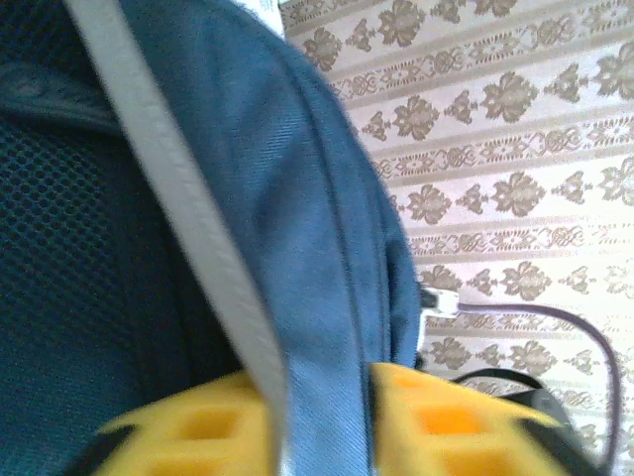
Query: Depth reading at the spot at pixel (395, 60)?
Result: roughly 595 millimeters
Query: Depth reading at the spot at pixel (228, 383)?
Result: roughly 78 millimeters
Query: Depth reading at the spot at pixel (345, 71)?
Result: roughly 636 millimeters
